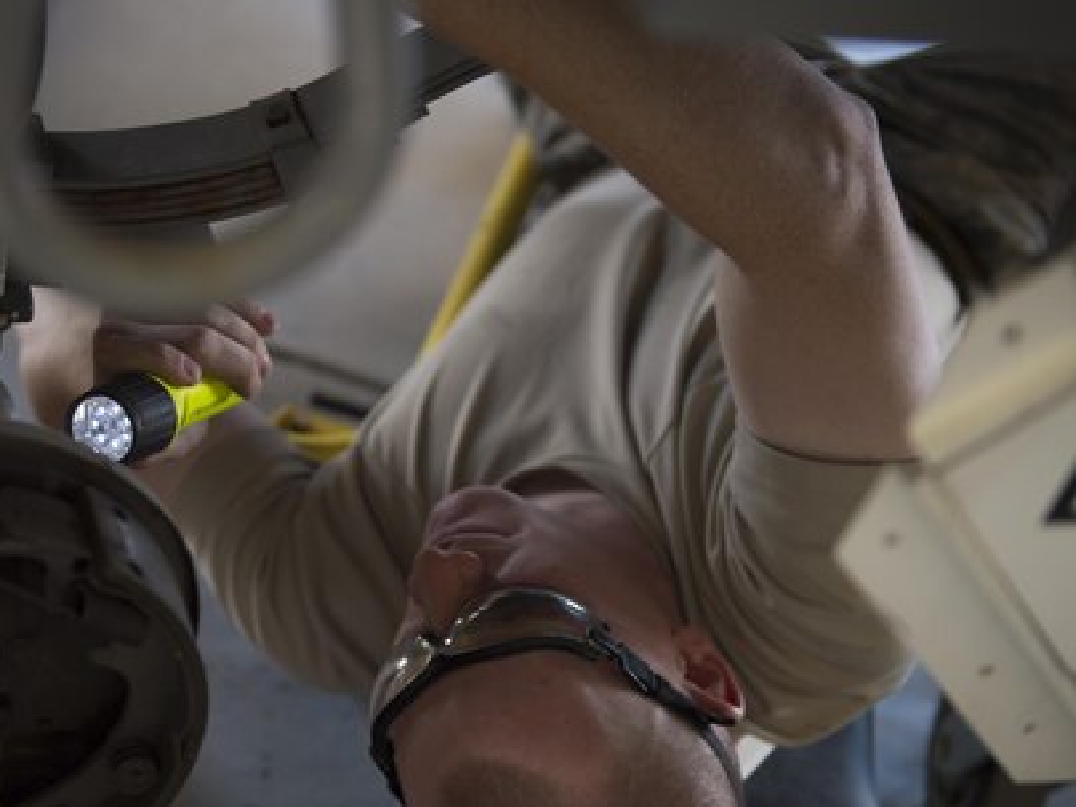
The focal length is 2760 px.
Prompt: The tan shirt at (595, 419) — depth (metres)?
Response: About 1.86 m from the camera.

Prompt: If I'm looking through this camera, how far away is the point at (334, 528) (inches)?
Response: It's about 77 in away.

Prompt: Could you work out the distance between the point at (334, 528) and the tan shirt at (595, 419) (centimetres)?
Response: The distance is about 22 cm.

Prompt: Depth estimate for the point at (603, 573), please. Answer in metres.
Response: Depth: 1.73 m.

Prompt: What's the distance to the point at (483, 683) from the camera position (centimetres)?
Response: Its depth is about 165 cm.

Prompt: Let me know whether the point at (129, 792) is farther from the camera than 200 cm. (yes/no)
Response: No

